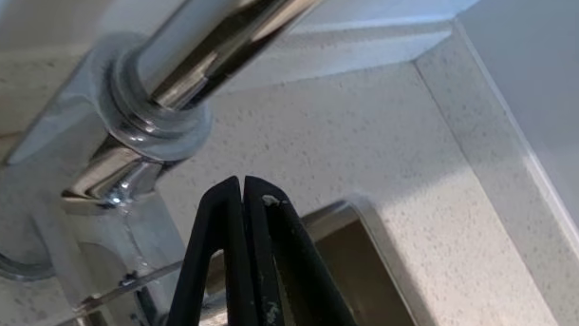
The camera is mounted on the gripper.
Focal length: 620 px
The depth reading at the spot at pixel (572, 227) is 21.0 inches.
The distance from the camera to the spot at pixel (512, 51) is 21.1 inches.
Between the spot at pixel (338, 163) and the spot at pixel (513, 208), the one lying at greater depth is the spot at pixel (513, 208).
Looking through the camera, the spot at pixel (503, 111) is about 21.4 inches away.
